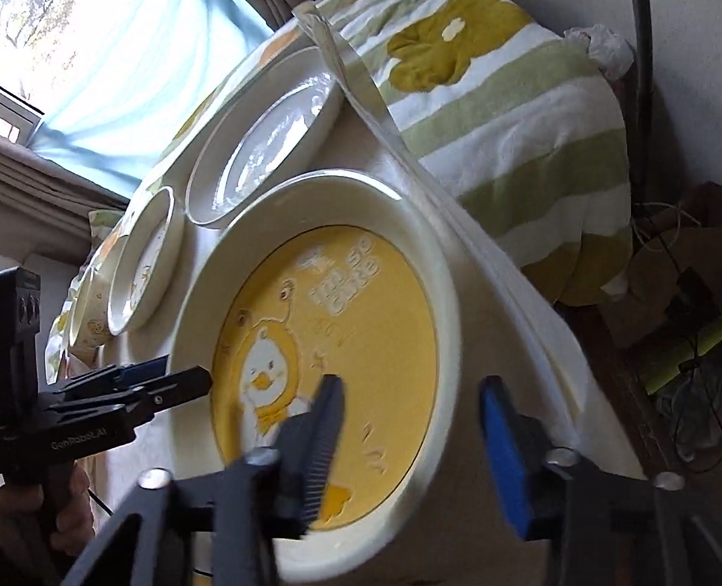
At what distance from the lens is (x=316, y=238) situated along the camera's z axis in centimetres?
21.2

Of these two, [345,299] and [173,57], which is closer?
[345,299]

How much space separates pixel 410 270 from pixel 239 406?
0.130 m

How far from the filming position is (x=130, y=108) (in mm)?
1242

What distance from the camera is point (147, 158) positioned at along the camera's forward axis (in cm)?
145.9

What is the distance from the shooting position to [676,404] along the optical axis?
1.692ft

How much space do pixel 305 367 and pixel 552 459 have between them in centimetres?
13.8

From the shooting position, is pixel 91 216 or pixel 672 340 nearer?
pixel 672 340

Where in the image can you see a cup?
(88, 315)

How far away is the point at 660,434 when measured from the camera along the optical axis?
481 millimetres

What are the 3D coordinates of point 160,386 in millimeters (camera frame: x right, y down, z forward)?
(-118, 53, 189)

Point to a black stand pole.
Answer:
(640,0)

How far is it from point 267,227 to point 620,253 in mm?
504

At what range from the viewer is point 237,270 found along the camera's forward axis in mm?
233

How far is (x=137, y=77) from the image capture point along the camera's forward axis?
1.148 metres

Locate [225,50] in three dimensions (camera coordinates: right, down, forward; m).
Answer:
(-0.578, -0.962, 1.200)

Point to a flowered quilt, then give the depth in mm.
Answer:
[500,90], 409 mm

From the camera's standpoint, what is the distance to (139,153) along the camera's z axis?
1.428 metres

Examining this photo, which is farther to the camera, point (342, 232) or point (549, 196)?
point (549, 196)

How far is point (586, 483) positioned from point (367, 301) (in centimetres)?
13.0
